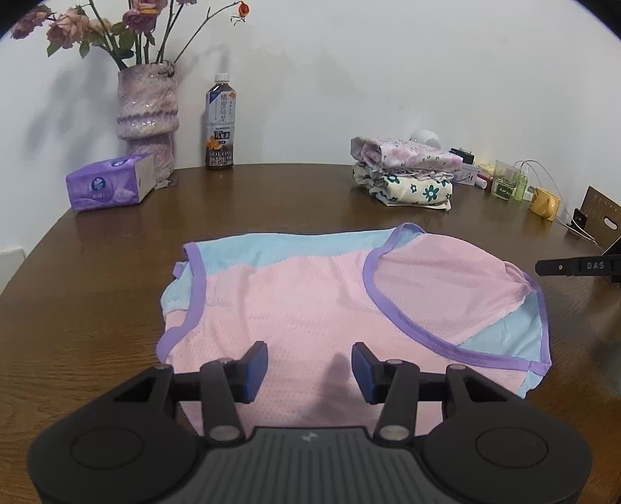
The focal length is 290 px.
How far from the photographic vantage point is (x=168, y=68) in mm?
371

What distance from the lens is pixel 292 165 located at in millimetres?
616

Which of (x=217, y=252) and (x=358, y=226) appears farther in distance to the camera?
(x=358, y=226)

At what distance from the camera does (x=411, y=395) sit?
0.077 m

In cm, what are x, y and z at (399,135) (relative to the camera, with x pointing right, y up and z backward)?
(24.1, 39.4, -68.4)

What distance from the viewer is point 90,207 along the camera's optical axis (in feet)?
1.154

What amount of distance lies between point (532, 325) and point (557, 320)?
63 millimetres

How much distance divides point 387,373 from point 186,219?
33.4 centimetres

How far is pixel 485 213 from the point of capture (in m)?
0.534

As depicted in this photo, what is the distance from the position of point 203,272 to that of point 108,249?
15.8 cm

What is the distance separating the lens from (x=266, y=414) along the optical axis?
0.471 feet

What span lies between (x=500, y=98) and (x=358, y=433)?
108.2cm

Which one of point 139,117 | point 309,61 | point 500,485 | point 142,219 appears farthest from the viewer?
point 309,61

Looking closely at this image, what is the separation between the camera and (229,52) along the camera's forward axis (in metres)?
0.461

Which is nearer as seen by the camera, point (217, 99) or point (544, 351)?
point (544, 351)

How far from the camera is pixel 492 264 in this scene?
32.2cm

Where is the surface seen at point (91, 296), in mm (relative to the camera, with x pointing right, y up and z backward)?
(-204, -14, -212)

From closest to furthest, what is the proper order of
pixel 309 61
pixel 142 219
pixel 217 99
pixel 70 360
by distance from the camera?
pixel 70 360 → pixel 142 219 → pixel 217 99 → pixel 309 61

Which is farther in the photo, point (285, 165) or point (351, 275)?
point (285, 165)

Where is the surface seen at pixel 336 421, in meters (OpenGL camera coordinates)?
(0.014, -0.078, -0.148)

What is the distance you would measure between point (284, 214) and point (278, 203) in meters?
0.043

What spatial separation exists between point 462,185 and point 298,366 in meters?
0.764

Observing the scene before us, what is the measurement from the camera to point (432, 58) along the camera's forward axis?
560 mm
